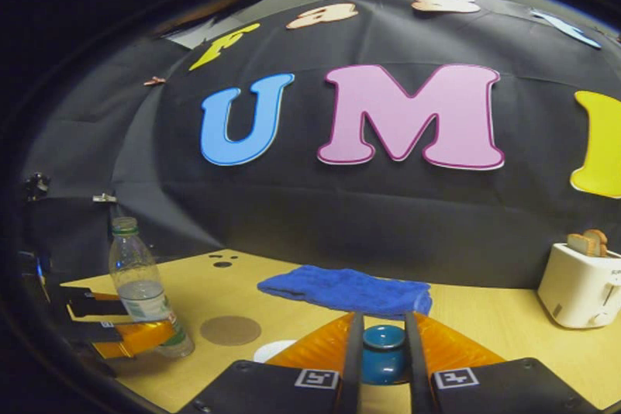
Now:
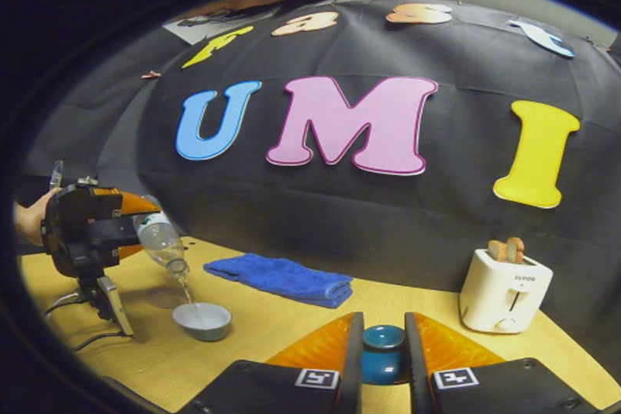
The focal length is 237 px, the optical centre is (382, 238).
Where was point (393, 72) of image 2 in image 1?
[447, 59]
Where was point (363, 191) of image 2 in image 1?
[435, 190]
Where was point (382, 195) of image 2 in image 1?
[460, 193]
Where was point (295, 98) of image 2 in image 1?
[341, 88]
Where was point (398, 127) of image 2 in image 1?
[468, 117]
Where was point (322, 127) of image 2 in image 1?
[381, 119]
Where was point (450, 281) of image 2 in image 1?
[528, 278]
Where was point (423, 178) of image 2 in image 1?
[501, 172]
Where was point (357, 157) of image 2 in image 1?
[428, 152]
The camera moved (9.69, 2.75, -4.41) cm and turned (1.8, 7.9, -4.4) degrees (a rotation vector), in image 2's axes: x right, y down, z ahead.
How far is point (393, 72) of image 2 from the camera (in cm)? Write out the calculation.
Same point in image 1: (447, 59)
Lens distortion: too large to triangulate
Depth ≈ 39.8 cm
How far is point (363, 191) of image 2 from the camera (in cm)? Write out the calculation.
Same point in image 1: (435, 190)
Lens distortion: too large to triangulate
Depth ≈ 49.3 cm
